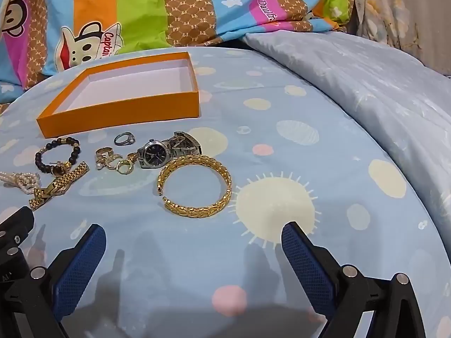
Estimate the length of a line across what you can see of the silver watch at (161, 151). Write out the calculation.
True size ≈ 5.4 cm
Edge pixels: (138, 159), (196, 140)
Size in the image = √((196 − 138)² + (159 − 140)²) = 61 px
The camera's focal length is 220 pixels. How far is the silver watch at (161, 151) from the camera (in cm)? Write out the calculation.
Distance from the camera = focal length × true size / size in the image = 220 × 5.4 / 61 = 19.5 cm
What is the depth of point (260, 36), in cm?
47.2
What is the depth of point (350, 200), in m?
0.143
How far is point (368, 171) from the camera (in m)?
0.163
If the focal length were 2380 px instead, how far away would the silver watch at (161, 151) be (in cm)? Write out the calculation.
Distance from the camera = focal length × true size / size in the image = 2380 × 5.4 / 61 = 210.7 cm
